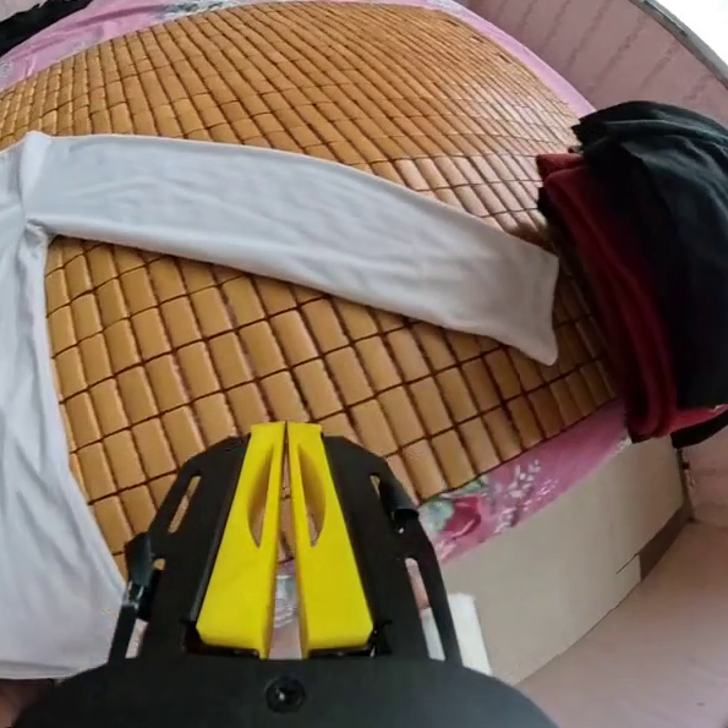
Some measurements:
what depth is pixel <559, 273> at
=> about 0.343 m
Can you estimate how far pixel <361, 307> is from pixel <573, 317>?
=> about 0.225 m
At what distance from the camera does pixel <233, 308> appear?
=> about 0.250 m
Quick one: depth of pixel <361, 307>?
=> about 0.276 m
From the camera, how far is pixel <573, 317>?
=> about 0.329 m
